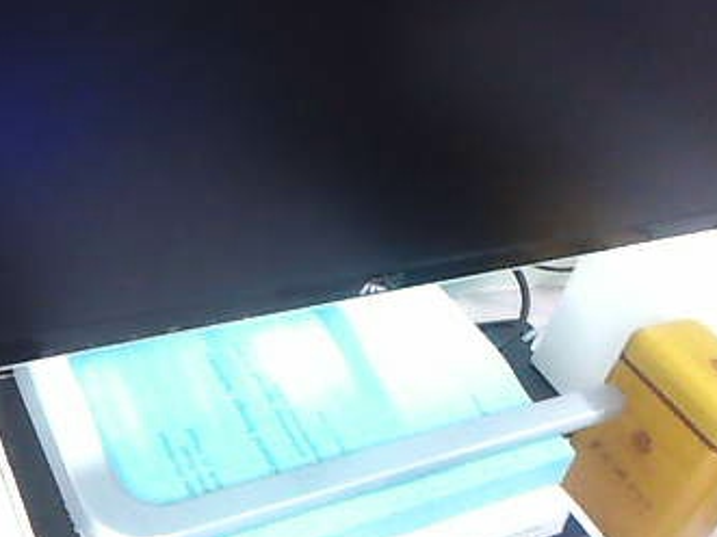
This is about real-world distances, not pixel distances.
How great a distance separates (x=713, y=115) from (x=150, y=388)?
12.73 inches

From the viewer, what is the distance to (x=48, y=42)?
0.954ft

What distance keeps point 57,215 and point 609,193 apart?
304mm

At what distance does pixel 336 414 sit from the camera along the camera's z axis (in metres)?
0.516

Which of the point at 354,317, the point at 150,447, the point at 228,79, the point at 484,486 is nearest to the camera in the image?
the point at 228,79

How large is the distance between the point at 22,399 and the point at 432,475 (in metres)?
0.221

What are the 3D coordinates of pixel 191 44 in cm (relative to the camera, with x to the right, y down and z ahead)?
(-5.5, -7.5, 32.1)

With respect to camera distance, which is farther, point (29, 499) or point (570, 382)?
point (570, 382)

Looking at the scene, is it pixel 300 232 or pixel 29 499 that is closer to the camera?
pixel 300 232

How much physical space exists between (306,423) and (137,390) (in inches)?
3.44

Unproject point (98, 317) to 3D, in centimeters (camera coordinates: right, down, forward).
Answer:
(-10.2, 2.0, 38.2)

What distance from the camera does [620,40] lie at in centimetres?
44.7

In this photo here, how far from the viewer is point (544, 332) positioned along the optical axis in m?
0.741

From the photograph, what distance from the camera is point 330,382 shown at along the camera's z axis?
1.748 feet

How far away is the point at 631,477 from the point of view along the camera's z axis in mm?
608

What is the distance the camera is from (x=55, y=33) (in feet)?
0.952

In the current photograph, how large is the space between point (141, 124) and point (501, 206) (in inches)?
8.24

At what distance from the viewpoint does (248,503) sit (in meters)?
0.451

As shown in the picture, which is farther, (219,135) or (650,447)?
(650,447)

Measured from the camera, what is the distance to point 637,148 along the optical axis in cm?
51.4

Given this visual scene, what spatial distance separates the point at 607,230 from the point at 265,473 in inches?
8.98

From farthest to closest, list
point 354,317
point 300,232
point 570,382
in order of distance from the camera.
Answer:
1. point 570,382
2. point 354,317
3. point 300,232

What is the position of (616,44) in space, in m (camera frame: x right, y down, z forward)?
(0.114, -0.100, 0.447)
